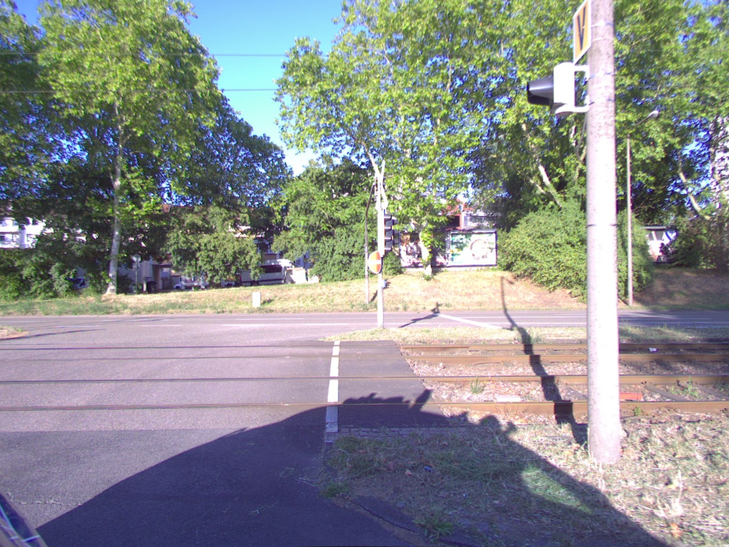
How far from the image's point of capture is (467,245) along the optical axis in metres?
36.1

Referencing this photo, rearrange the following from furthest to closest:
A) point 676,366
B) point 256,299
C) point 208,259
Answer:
point 208,259, point 256,299, point 676,366

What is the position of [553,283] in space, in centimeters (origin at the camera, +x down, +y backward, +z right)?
(59, -2792, 1148)

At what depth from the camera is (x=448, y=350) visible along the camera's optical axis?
10236 mm

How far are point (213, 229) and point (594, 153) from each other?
35.2 meters

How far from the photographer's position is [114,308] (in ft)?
79.9

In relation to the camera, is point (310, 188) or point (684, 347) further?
point (310, 188)

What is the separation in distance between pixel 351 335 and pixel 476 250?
26170mm

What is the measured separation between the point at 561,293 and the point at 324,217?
1724 centimetres

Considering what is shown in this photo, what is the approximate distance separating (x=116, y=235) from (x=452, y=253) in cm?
2410

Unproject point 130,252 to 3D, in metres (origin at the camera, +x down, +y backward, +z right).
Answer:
(-1.51, -32.98, -17.22)

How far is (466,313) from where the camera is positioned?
24.3 m

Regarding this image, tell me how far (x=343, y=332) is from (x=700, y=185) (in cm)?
3461

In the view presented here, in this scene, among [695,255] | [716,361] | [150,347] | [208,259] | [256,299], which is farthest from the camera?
[695,255]

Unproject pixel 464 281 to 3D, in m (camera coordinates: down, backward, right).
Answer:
(0.54, -30.74, 6.71)

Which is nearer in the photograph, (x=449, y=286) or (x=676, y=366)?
(x=676, y=366)

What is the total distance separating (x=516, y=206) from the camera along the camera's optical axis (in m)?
48.6

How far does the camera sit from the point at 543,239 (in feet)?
95.4

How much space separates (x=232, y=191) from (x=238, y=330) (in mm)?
23268

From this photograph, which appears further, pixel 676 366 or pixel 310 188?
pixel 310 188

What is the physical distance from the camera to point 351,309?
24876mm

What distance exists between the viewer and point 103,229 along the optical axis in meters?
34.0

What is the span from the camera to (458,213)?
37548 mm
